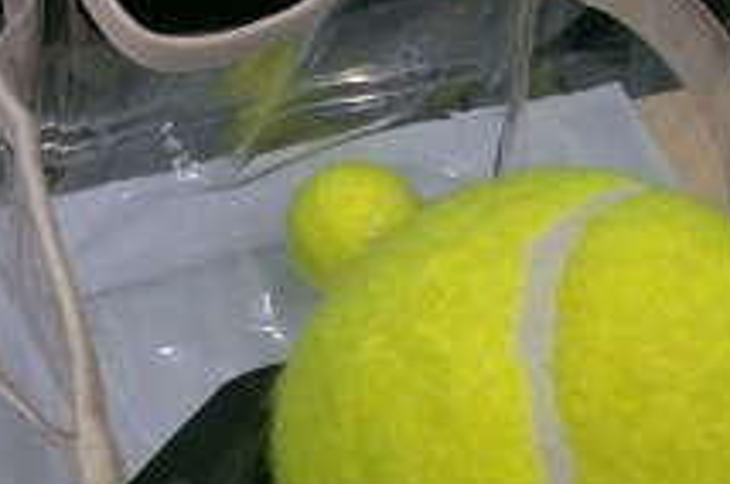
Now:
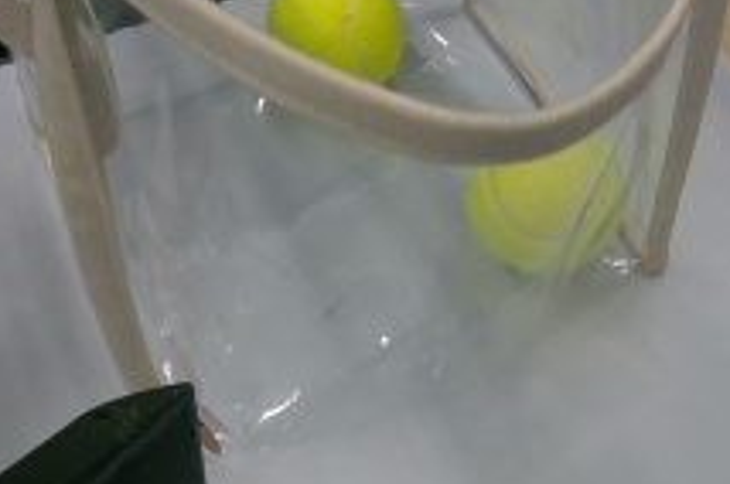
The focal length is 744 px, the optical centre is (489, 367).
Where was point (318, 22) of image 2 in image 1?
[338, 241]
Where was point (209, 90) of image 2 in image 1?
[219, 260]
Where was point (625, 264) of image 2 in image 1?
out of view
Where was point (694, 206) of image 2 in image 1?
hidden
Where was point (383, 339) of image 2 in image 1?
out of view
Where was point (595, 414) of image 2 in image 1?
out of view
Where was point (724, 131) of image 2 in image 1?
out of view
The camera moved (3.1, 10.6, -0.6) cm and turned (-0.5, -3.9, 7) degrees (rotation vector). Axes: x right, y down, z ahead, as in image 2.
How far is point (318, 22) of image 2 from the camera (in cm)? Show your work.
In image 1: (338, 241)
Lens distortion: small
Corrected for the turn = (338, 241) rotated by (0.5, 3.9, -7) degrees = (375, 252)
Parallax in y = 252 - 22 = 230 px
Pixels from centre = 252 - 367 = -115 px
Depth = (focal length * move down - pixels from centre * move ahead) / parallax = (744 * 10.6 - (-115) * (-0.6)) / 230 = (7886.4 - 69) / 230 = 7817.4 / 230 = 34.0 cm
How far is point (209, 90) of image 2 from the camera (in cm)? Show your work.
In image 1: (219, 260)
Lens distortion: small
Corrected for the turn = (219, 260) rotated by (0.5, 3.9, -7) degrees = (264, 286)
Parallax in y = 286 - 90 = 196 px
Pixels from centre = 286 - 367 = -81 px
Depth = (focal length * move down - pixels from centre * move ahead) / parallax = (744 * 10.6 - (-81) * (-0.6)) / 196 = (7886.4 - 48.6) / 196 = 7837.8 / 196 = 40.0 cm
